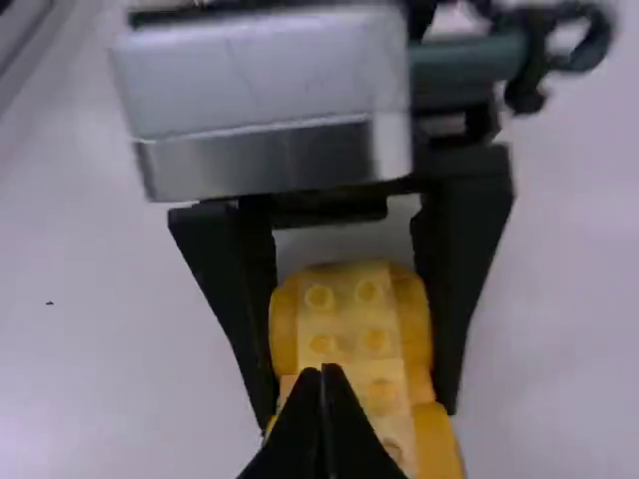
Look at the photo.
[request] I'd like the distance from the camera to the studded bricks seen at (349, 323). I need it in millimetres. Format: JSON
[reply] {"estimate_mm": 123}
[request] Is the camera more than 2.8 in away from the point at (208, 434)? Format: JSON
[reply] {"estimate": true}
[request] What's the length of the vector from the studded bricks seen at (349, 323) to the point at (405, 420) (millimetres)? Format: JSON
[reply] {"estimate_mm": 32}
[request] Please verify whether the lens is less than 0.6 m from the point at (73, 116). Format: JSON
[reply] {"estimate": true}
